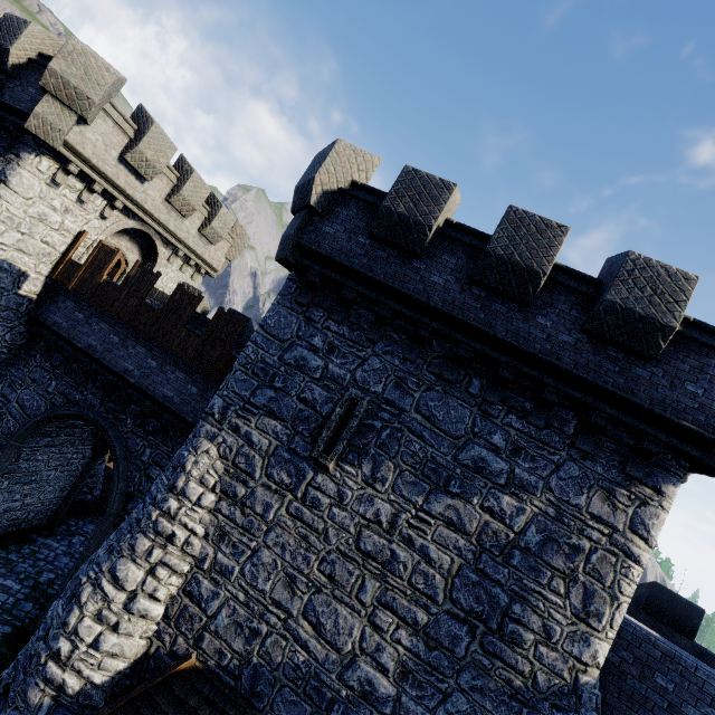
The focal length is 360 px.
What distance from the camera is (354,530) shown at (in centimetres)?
774

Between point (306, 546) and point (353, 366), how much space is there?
13.5 ft

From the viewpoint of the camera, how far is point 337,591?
7531 millimetres

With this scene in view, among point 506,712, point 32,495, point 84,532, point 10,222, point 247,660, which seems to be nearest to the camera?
point 506,712

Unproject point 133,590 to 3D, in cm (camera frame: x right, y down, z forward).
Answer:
(-490, 510, 783)

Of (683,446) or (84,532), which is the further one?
(84,532)

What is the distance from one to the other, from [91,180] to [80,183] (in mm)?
360

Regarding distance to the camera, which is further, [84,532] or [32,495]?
[84,532]

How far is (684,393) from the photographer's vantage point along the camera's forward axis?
6.94m

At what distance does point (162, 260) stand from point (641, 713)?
73.3 feet

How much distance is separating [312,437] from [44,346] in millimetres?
12625

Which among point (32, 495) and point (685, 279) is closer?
point (685, 279)

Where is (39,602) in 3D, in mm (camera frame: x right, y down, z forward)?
(-11377, 8778, 12797)

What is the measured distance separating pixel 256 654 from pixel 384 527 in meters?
3.74

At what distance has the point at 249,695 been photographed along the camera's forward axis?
24.1 ft

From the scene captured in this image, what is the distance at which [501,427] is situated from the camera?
775cm

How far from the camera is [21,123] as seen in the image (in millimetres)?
11359

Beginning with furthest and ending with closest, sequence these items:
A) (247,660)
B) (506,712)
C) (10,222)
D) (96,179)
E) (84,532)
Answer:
(84,532), (96,179), (10,222), (247,660), (506,712)

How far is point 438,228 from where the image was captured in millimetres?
8312

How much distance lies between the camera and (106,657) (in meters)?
7.54

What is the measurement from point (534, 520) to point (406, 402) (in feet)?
11.5

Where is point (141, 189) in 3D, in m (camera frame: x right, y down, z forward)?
(-8.92, -6.94, 14.76)

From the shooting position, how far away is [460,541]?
740 centimetres
